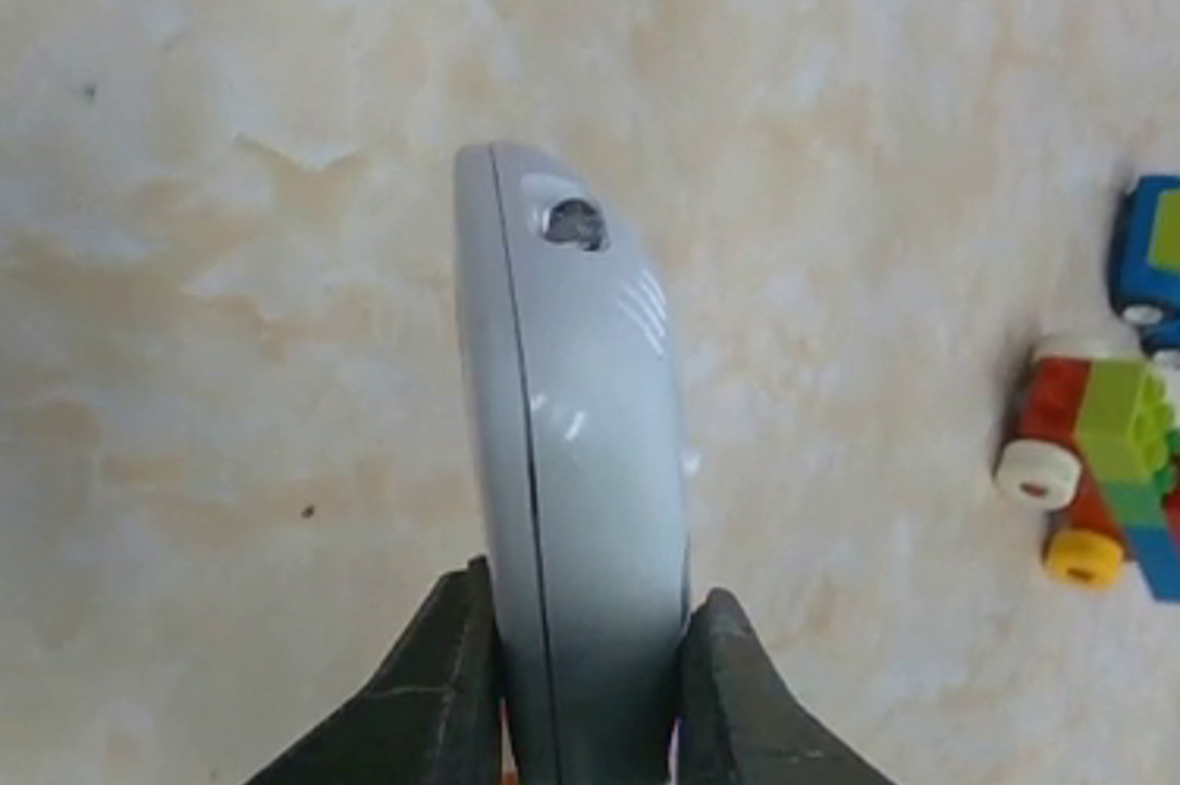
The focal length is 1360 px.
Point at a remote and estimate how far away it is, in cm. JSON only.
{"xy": [585, 368], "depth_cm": 11.7}
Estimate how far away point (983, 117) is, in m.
0.46
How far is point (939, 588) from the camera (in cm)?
45.8
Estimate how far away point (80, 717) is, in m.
0.21
